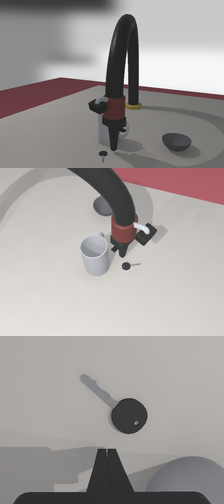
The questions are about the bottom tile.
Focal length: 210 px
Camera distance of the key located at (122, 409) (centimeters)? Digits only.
16.3
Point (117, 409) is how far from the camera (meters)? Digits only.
0.163
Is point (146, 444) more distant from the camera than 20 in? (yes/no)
No.
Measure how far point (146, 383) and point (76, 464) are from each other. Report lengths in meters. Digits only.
0.086
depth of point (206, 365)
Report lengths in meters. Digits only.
0.164
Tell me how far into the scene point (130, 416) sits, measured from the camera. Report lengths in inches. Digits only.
6.5
